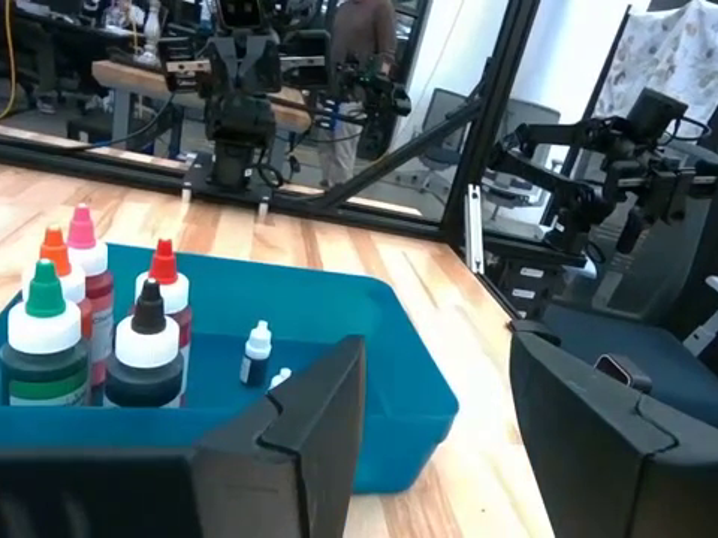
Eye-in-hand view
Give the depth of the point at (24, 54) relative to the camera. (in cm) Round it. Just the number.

363

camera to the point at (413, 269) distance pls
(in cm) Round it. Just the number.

68

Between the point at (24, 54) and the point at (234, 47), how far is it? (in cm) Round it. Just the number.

403

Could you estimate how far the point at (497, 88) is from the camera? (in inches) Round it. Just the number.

28

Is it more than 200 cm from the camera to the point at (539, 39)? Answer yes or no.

yes

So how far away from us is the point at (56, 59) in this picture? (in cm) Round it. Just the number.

361

